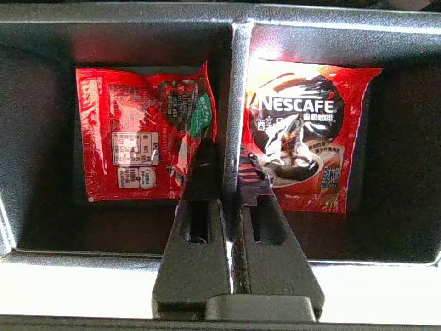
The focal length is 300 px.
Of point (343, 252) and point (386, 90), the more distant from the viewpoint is point (386, 90).
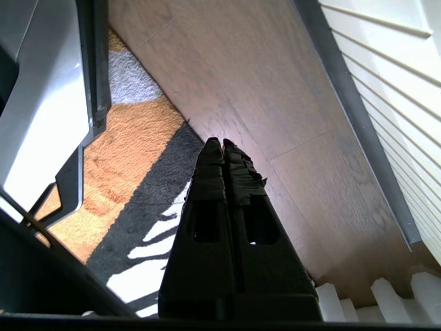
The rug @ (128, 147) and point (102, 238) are 10.9 inches apart.
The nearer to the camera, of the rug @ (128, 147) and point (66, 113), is point (66, 113).
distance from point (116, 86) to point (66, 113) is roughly 9.5 inches
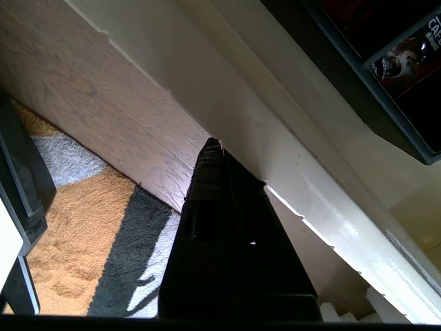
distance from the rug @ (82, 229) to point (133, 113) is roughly 10.1 inches
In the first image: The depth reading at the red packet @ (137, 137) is 6.4 inches.
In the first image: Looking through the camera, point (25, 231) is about 5.0 inches away.
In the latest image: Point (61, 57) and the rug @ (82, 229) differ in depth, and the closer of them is point (61, 57).
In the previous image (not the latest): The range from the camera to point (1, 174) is 13.0 inches.
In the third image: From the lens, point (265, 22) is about 7.1 inches away.
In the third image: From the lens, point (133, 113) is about 19.4 inches away.
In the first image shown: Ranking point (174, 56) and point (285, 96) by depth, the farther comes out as point (285, 96).
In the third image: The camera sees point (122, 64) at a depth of 17.9 inches.
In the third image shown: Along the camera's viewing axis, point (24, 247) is 12.1 inches out.
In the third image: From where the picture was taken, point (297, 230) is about 25.5 inches away.
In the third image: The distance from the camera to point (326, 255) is 27.9 inches.
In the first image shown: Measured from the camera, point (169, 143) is 6.5 inches away.
